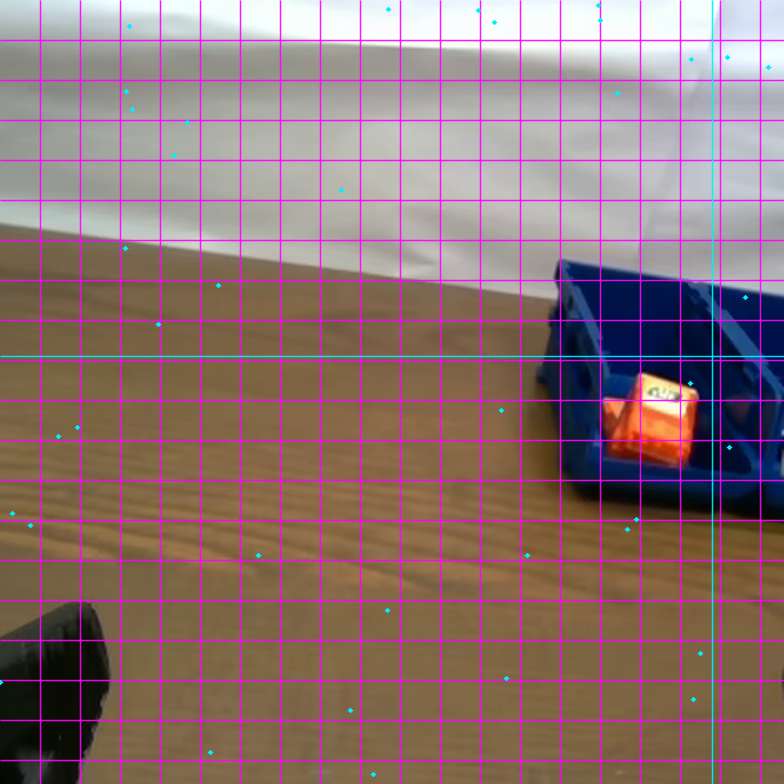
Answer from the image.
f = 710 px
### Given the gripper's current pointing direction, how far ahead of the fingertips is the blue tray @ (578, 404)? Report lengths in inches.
about 11.5 inches

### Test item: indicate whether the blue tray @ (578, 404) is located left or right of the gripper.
right

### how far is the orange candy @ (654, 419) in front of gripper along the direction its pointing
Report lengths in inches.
about 11.1 inches

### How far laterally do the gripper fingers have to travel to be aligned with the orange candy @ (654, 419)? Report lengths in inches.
right 4.2 inches

